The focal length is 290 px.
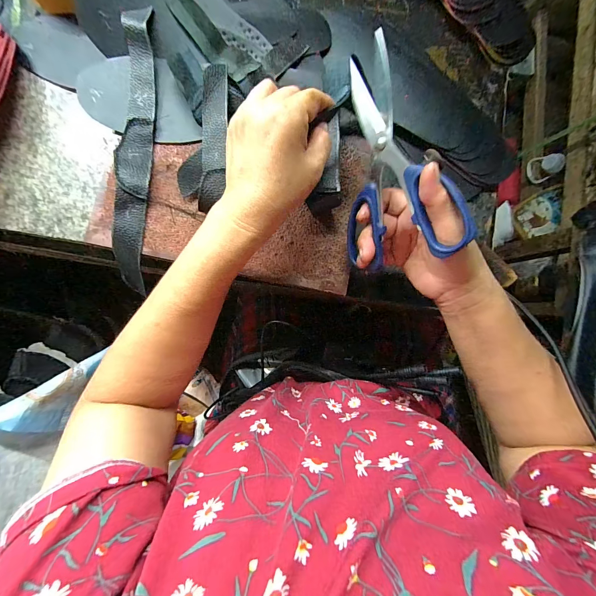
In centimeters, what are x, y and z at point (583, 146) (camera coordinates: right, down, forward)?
(75.3, -40.0, 77.3)

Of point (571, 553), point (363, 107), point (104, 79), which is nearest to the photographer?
point (571, 553)

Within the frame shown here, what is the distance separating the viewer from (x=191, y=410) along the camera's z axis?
52.2 centimetres

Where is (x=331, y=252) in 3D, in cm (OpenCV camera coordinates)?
(3.7, -5.0, 32.4)

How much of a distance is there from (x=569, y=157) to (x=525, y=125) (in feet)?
1.03

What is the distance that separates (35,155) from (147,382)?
294mm

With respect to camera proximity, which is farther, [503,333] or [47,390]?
[47,390]

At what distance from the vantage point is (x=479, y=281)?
253 mm

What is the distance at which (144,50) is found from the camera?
0.30 meters

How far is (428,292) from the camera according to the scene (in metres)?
0.28

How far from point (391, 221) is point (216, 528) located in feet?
0.90

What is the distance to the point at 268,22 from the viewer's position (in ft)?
1.17

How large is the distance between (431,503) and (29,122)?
1.744 ft

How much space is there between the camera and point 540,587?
149 millimetres

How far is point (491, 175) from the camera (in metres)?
0.38

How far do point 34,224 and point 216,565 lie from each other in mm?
371

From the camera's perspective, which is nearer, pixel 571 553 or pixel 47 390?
pixel 571 553

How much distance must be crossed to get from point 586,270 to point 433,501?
0.56 m

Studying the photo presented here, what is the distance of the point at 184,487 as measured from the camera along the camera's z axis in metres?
0.20

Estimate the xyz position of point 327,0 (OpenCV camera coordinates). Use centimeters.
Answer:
(3.8, -39.4, 38.9)

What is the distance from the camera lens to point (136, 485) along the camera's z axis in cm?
19.6

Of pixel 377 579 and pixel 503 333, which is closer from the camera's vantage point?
pixel 377 579

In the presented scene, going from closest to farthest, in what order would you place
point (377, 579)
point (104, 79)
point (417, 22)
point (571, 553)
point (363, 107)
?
1. point (377, 579)
2. point (571, 553)
3. point (363, 107)
4. point (104, 79)
5. point (417, 22)
